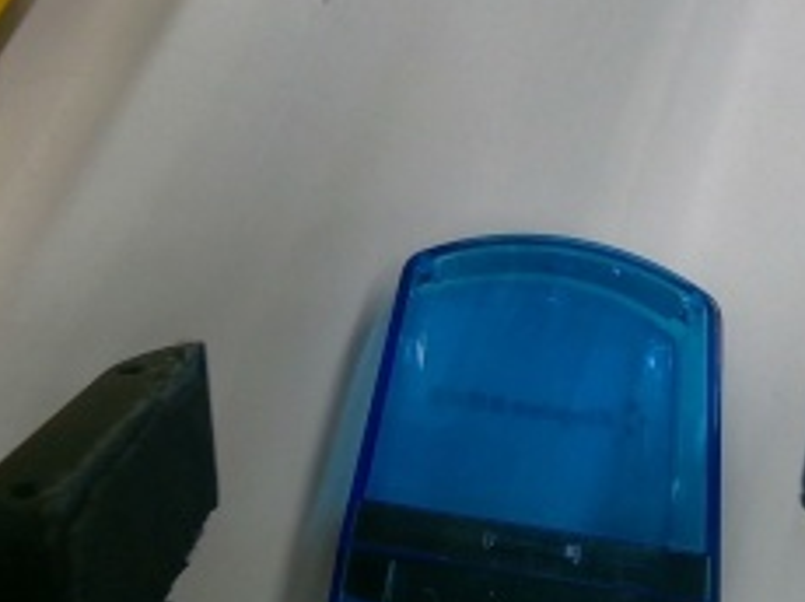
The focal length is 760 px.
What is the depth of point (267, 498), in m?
0.125
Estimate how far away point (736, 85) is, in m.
0.146
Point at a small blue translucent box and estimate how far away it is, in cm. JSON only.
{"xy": [530, 547], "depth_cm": 10.1}
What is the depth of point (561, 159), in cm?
14.2
